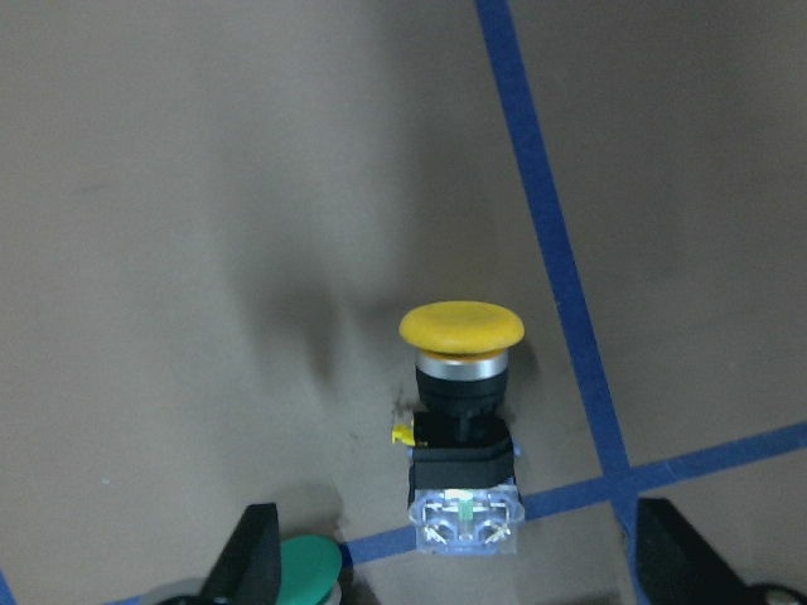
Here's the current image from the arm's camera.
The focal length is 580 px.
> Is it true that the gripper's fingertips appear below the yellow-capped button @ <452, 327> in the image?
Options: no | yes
yes
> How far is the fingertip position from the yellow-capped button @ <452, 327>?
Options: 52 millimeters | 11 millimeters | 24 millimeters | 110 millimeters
52 millimeters
